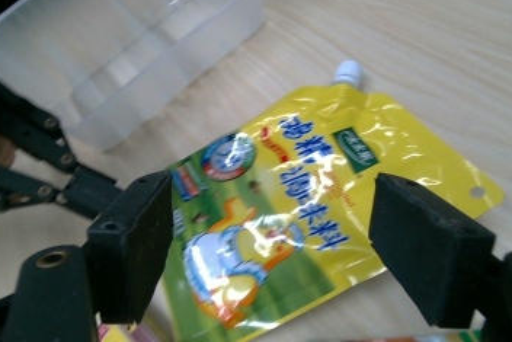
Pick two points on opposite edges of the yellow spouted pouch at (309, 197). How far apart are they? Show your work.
Real size ≈ 19.9 cm
Edges: (164, 282), (427, 129)
Size in pixels = √((427 − 164)² + (282 − 129)²) = 304 px
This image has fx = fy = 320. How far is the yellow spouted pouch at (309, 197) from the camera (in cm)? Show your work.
Distance = focal length × real size ÷ size in pixels = 320 × 19.9 ÷ 304 = 20.9 cm
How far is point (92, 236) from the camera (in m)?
0.07
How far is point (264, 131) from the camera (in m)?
0.24
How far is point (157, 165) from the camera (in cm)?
27.7
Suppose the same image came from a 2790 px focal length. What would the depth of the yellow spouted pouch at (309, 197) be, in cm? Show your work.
Distance = focal length × real size ÷ size in pixels = 2790 × 19.9 ÷ 304 = 182.6 cm
